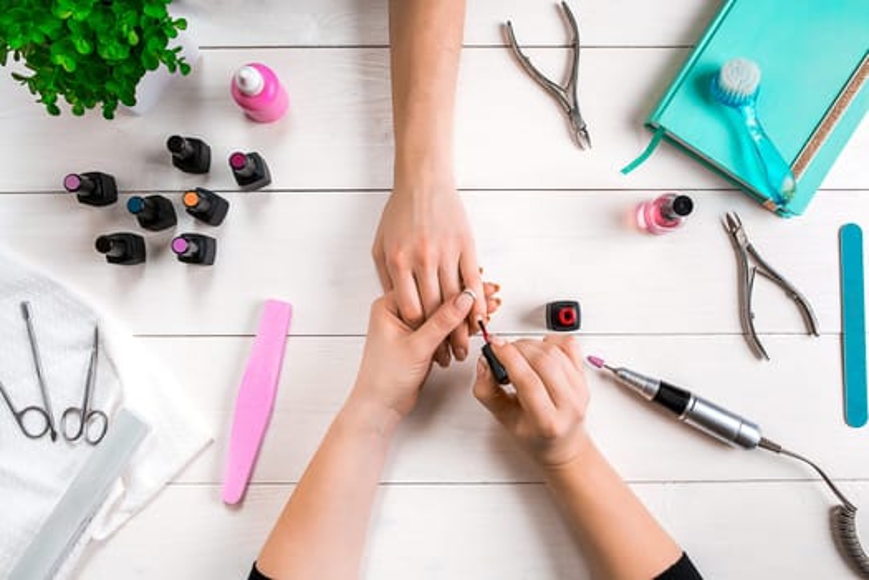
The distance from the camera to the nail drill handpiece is 0.639 metres.
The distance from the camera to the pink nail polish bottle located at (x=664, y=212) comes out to 0.646 metres.
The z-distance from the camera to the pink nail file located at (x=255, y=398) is 0.658 metres.
